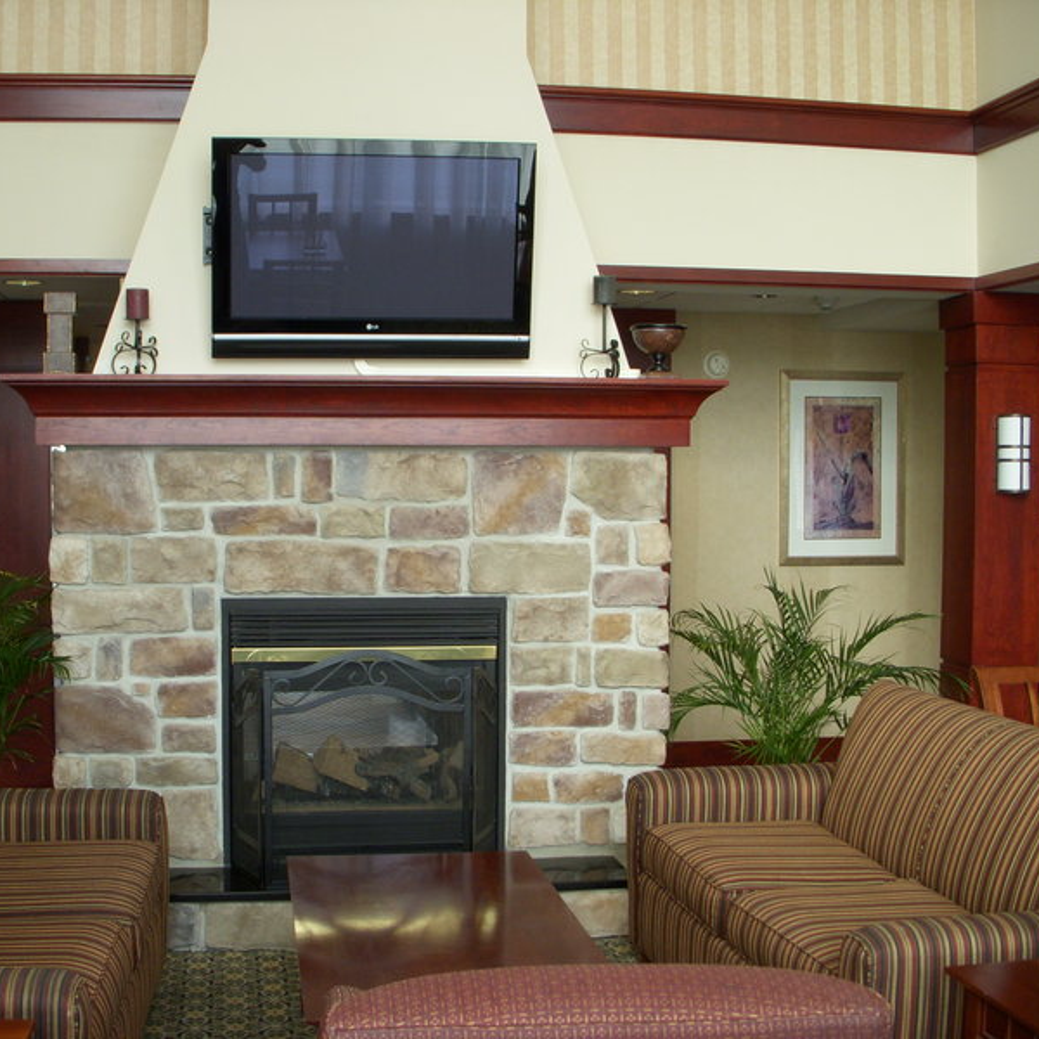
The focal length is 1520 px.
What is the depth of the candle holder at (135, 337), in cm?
518.2
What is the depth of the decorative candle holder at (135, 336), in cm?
518.2
